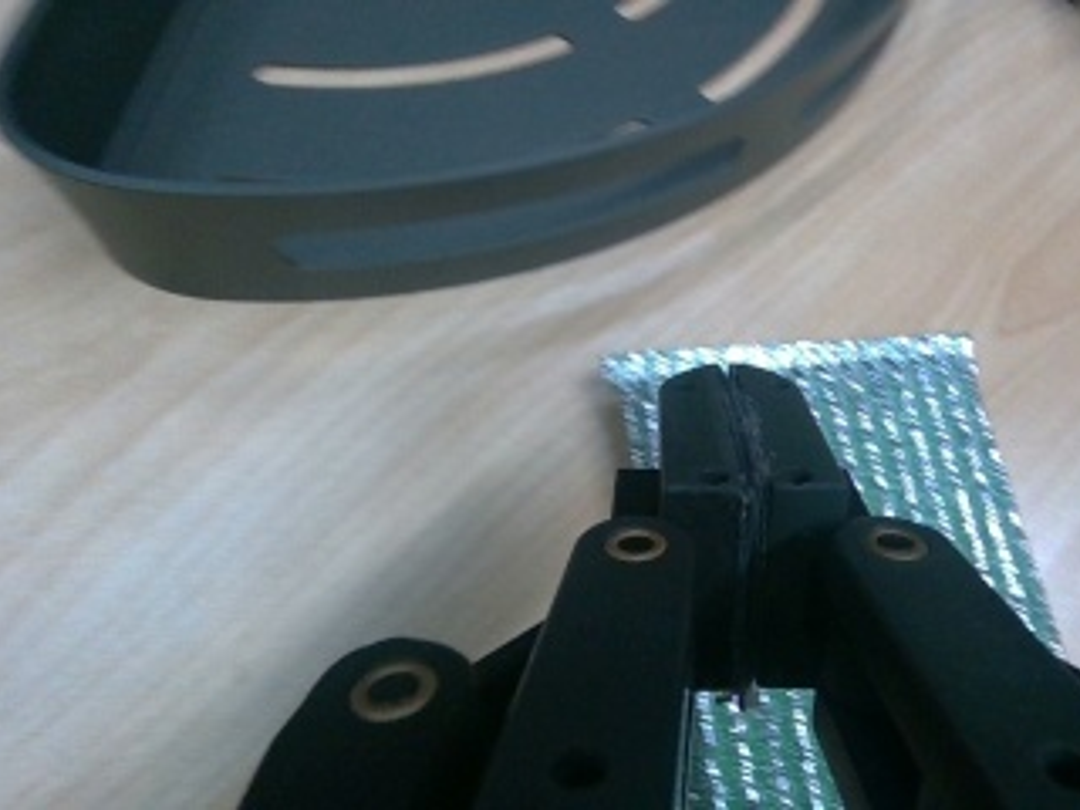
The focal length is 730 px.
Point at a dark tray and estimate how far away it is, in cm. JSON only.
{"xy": [295, 146], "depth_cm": 19.0}
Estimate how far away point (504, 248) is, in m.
0.178
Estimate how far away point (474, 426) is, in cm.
16.9
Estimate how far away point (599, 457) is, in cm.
17.0
